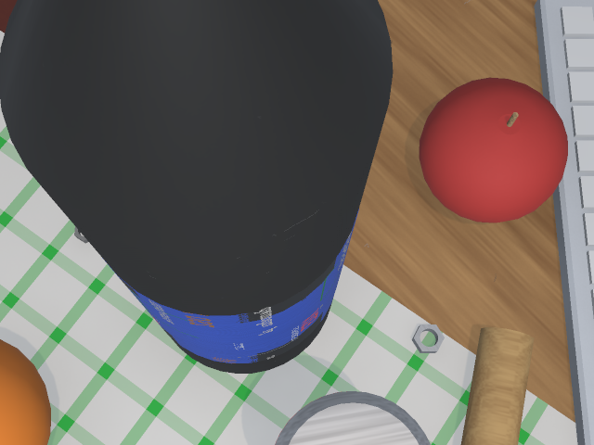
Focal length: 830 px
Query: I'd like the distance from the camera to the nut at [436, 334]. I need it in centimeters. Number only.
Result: 39.8
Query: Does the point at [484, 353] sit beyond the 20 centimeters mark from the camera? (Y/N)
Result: Y
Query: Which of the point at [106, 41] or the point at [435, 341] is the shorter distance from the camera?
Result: point at [106, 41]
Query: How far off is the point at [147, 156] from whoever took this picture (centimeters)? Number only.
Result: 15.6
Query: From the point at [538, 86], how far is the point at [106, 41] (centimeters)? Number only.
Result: 34.7
